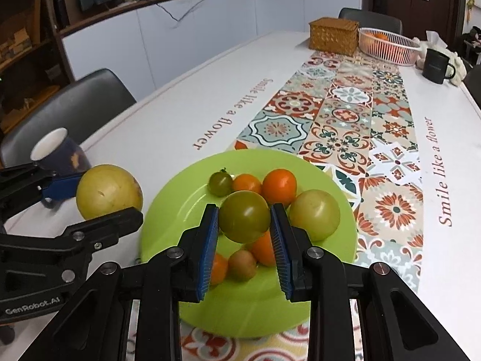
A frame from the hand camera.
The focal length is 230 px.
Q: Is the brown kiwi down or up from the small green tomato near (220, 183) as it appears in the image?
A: down
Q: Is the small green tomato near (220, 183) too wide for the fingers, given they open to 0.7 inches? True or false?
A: true
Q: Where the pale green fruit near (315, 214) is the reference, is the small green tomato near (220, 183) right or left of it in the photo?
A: left
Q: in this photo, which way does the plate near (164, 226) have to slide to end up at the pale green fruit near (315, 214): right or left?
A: right
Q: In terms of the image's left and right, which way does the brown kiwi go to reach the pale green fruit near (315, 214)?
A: right
